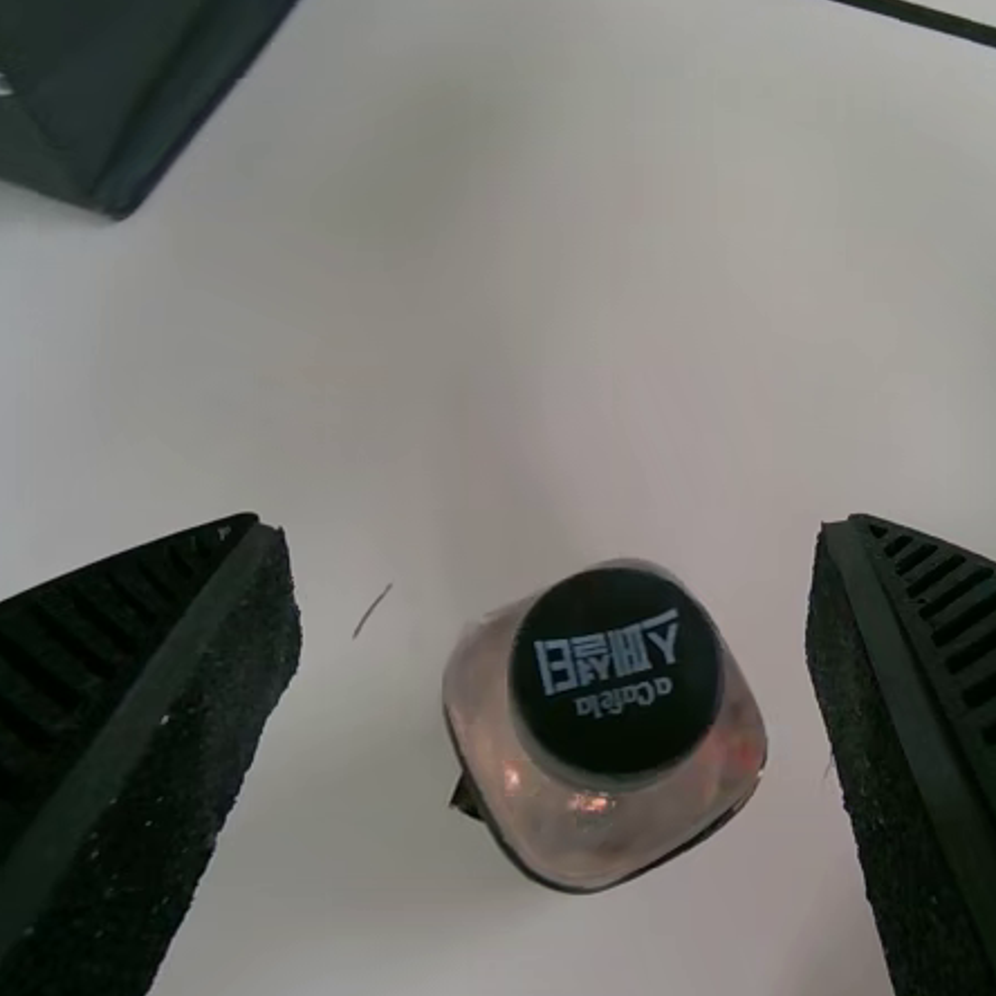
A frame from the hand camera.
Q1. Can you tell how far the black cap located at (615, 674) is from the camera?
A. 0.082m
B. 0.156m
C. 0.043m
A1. B.

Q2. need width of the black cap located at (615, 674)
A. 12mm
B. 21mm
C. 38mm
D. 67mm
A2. C.

